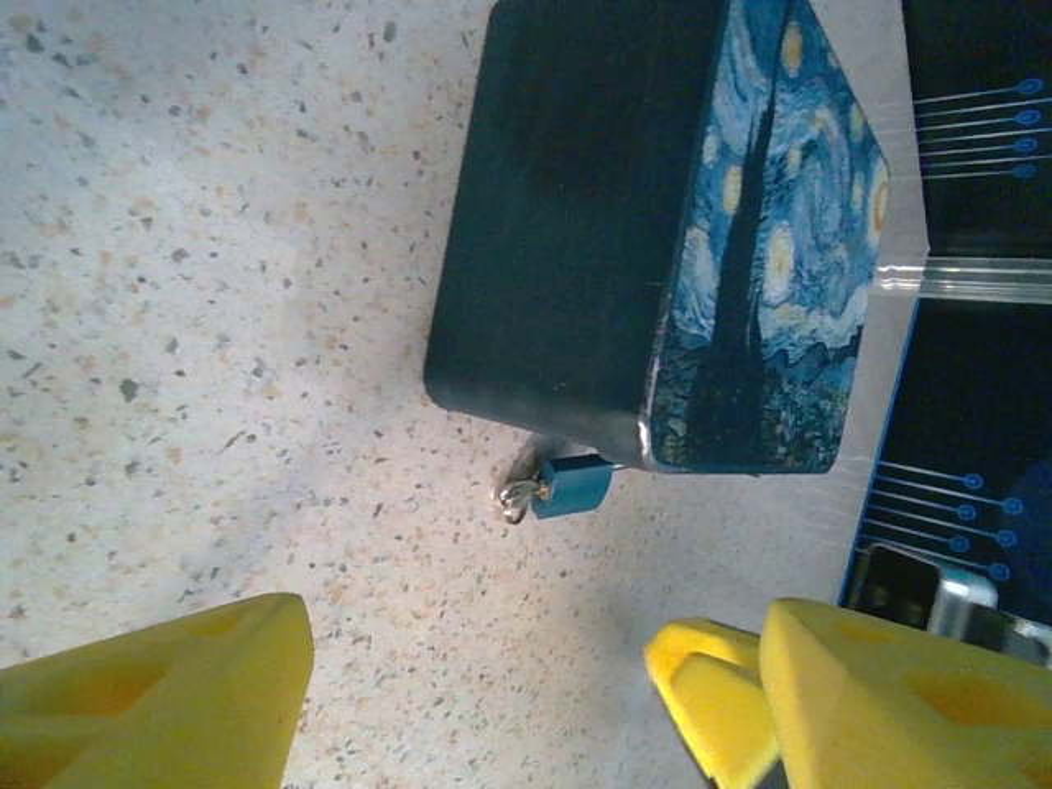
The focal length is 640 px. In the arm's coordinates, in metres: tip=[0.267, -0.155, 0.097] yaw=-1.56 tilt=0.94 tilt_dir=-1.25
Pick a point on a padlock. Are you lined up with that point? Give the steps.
Padlock: at (576, 485)
Spot straight below the gripper: (234, 491)
Error right in the picture ≈ 0.113 m
Error up in the picture ≈ -0.028 m
Picture right, in the arm's axes = (cos(yaw), sin(yaw)) = (cos(-1.56), sin(-1.56)) = (0.011, -1.000)
Picture up, in the arm's axes = (-sin(yaw), cos(yaw)) = (1.000, 0.011)
Move = error right * picture right + error up * picture up = 0.113 * (0.011, -1.000) + (-0.028) * (1.000, 0.011) = (-0.027, -0.113) m
New position = tip + move = (0.267, -0.155) + (-0.027, -0.113) = (0.240, -0.268) m
Distance to move = sqrt((-0.027)^2 + (-0.113)^2) = 0.116 m
Lined up (within 0.02 m)? 0.116 >= 0.02, so no
